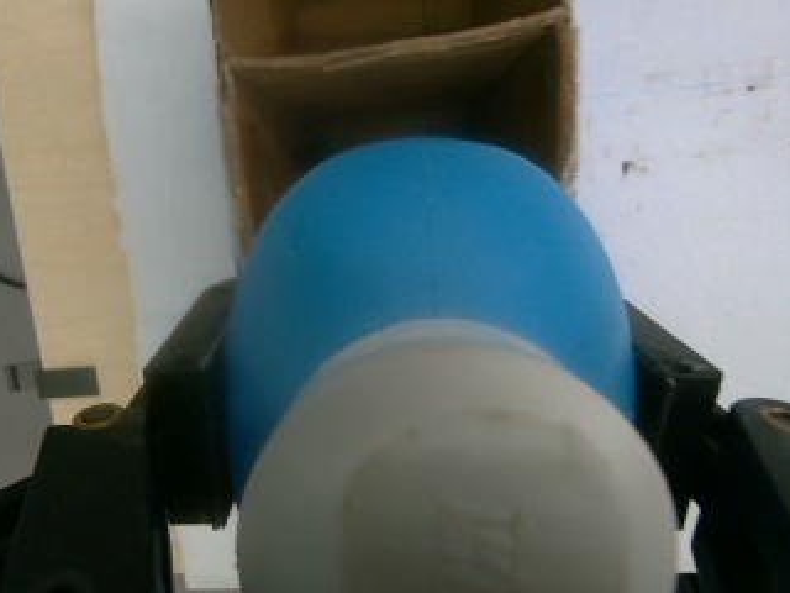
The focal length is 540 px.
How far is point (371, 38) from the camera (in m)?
0.299
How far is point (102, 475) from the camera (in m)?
0.062
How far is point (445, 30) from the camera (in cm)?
29.6
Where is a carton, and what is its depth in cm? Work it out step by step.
Location: (346, 72)
Endpoints: (222, 127), (574, 98)
Span in the image = sqrt((574 - 222)**2 + (127 - 98)**2) = 353 px
Physical span ~ 9.9 cm
Depth = focal length * physical span / span in the image = 540 * 9.9 / 353 = 15.1 cm
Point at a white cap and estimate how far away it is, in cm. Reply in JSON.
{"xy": [455, 475], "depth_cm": 5.0}
